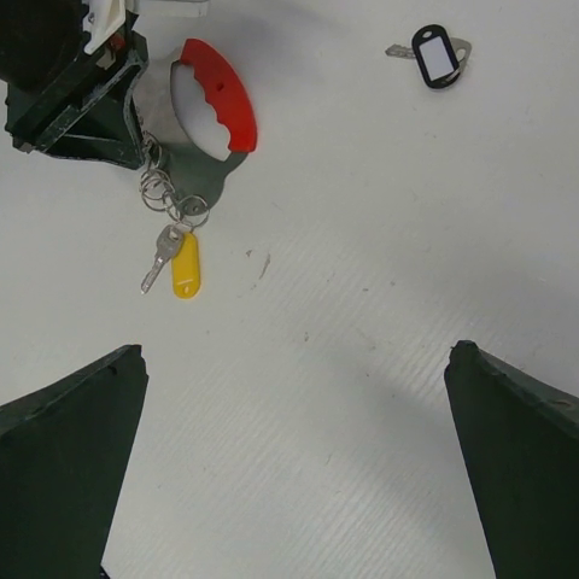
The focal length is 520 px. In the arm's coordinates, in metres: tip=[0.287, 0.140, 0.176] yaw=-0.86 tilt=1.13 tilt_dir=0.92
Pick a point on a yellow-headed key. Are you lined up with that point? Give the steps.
Yellow-headed key: pixel (187, 259)
Where the gripper would land if it went straight down: (412, 379)
Gap right in the image ≈ -0.155 m
Gap up in the image ≈ 0.088 m
Image right, in the arm's axes = (cos(yaw), sin(yaw)) = (cos(-0.86), sin(-0.86)) = (0.652, -0.758)
Image up, in the arm's axes = (-sin(yaw), cos(yaw)) = (0.758, 0.652)
Move = gap right × image right + gap up × image up = -0.155 × (0.652, -0.758) + 0.088 × (0.758, 0.652) = (-0.034, 0.175) m
New position = tip + move = (0.287, 0.140) + (-0.034, 0.175) = (0.253, 0.315) m
Distance to move = √((-0.034)² + 0.175²) = 0.178 m
Lined up (within 0.02 m)? 0.178 ≥ 0.02, so no
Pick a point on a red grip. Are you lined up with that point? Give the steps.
Red grip: pixel (215, 75)
Where the gripper would land if it went straight down: (412, 379)
Gap right in the image ≈ -0.135 m
Gap up in the image ≈ 0.227 m
Image right, in the arm's axes = (cos(yaw), sin(yaw)) = (cos(-0.86), sin(-0.86)) = (0.652, -0.758)
Image up, in the arm's axes = (-sin(yaw), cos(yaw)) = (0.758, 0.652)
Move = gap right × image right + gap up × image up = -0.135 × (0.652, -0.758) + 0.227 × (0.758, 0.652) = (0.084, 0.250) m
New position = tip + move = (0.287, 0.140) + (0.084, 0.250) = (0.371, 0.390) m
Distance to move = √(0.084² + 0.250²) = 0.264 m
Lined up (within 0.02 m)? 0.264 ≥ 0.02, so no
